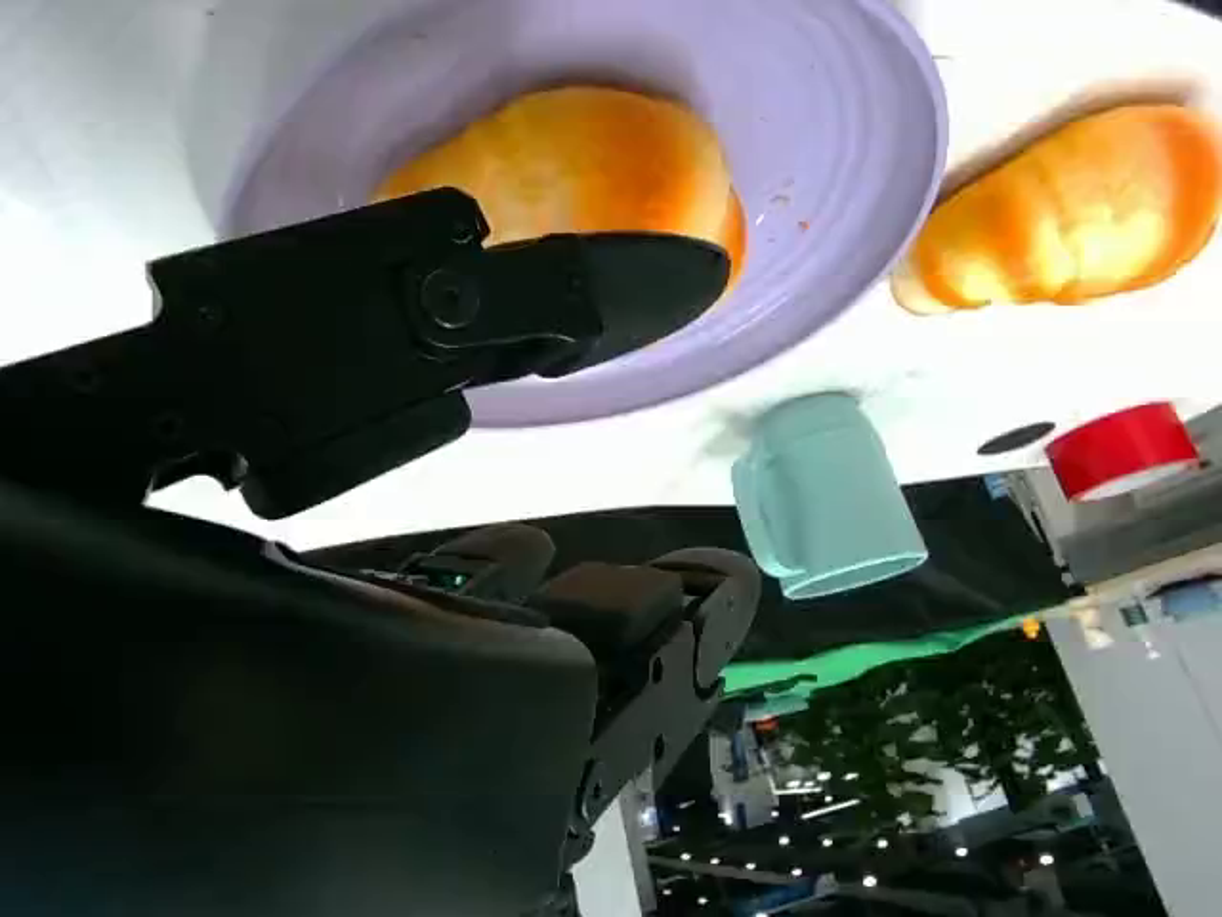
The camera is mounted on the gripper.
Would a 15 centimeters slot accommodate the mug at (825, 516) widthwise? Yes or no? Yes.
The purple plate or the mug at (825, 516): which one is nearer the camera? The purple plate.
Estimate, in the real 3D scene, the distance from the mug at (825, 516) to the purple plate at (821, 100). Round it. Around 23 centimeters.
